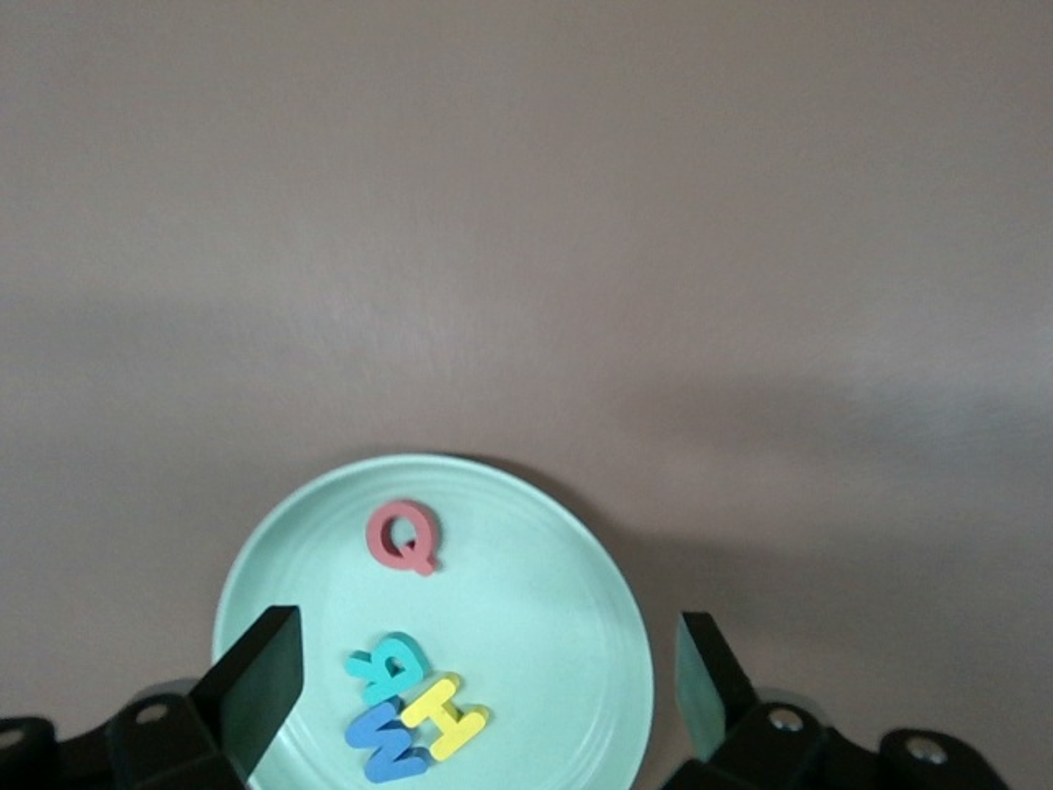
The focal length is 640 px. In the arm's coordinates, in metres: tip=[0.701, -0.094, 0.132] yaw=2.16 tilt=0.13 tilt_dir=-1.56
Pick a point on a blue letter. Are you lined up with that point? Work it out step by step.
Blue letter: at (390, 746)
Spot straight below the gripper: (540, 536)
Error right in the image ≈ -0.074 m
Error up in the image ≈ -0.102 m
Image right, in the arm's axes = (cos(yaw), sin(yaw)) = (cos(2.16), sin(2.16)) = (-0.556, 0.831)
Image up, in the arm's axes = (-sin(yaw), cos(yaw)) = (-0.831, -0.556)
Move = error right × image right + error up × image up = -0.074 × (-0.556, 0.831) + (-0.102) × (-0.831, -0.556) = (0.126, -0.005) m
New position = tip + move = (0.701, -0.094) + (0.126, -0.005) = (0.827, -0.099) m
Length of the move = √(0.126² + (-0.005)²) = 0.126 m
Lined up (within 0.02 m)? 0.126 ≥ 0.02, so no
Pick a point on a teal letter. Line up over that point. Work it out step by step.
Teal letter: at (392, 667)
Spot straight below the gripper: (540, 536)
Error right in the image ≈ -0.072 m
Error up in the image ≈ -0.065 m
Image right, in the arm's axes = (cos(yaw), sin(yaw)) = (cos(2.16), sin(2.16)) = (-0.556, 0.831)
Image up, in the arm's axes = (-sin(yaw), cos(yaw)) = (-0.831, -0.556)
Move = error right × image right + error up × image up = -0.072 × (-0.556, 0.831) + (-0.065) × (-0.831, -0.556) = (0.094, -0.024) m
New position = tip + move = (0.701, -0.094) + (0.094, -0.024) = (0.795, -0.118) m
Length of the move = √(0.094² + (-0.024)²) = 0.097 m
Lined up already (within 0.02 m)? 0.097 ≥ 0.02, so no
